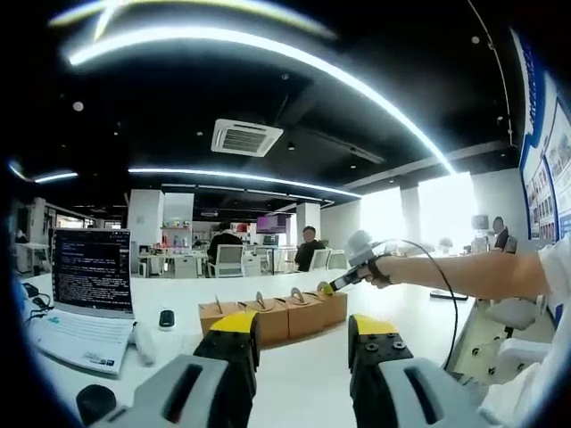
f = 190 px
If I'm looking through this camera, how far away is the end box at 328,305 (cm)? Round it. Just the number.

47

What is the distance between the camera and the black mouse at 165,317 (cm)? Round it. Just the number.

39

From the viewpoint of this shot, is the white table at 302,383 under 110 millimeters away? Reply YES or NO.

NO

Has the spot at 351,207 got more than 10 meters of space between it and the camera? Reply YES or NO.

NO

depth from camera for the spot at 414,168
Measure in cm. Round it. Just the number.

390

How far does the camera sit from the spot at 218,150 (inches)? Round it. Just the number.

104

